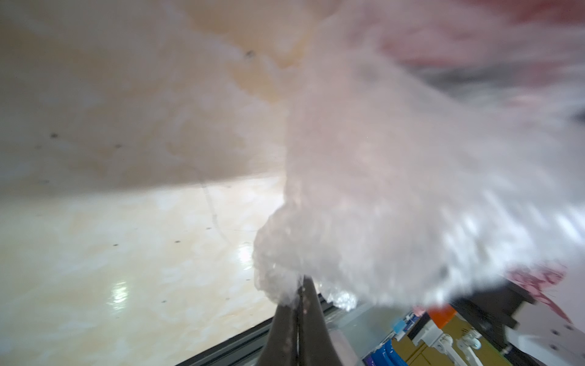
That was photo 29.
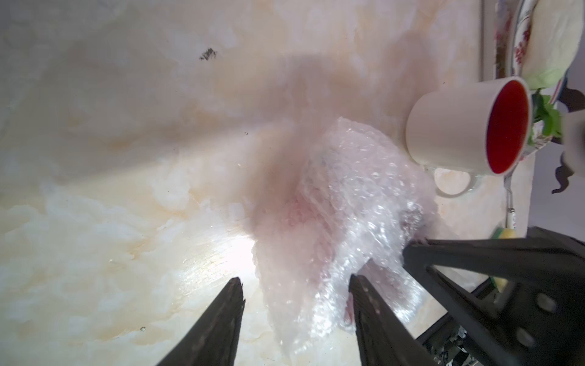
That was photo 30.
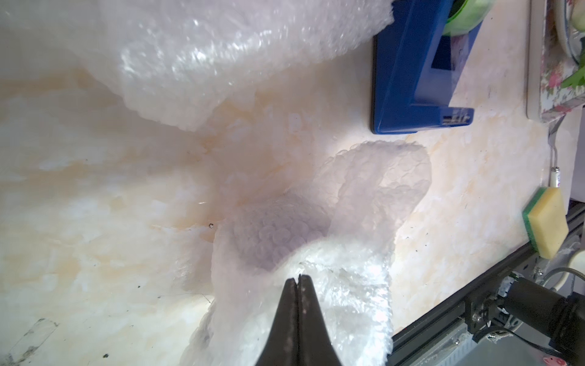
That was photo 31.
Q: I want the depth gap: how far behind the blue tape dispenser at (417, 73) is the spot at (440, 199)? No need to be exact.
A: 11 cm.
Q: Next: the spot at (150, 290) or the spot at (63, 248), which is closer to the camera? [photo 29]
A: The spot at (63, 248).
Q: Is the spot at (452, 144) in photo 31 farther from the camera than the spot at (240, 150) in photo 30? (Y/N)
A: Y.
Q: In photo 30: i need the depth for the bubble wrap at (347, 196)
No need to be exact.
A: 13 cm.
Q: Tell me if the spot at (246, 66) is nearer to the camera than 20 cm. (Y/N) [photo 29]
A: Y.
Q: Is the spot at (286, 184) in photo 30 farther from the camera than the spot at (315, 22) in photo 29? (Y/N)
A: Y.
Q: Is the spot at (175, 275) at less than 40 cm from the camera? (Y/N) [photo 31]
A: Y.
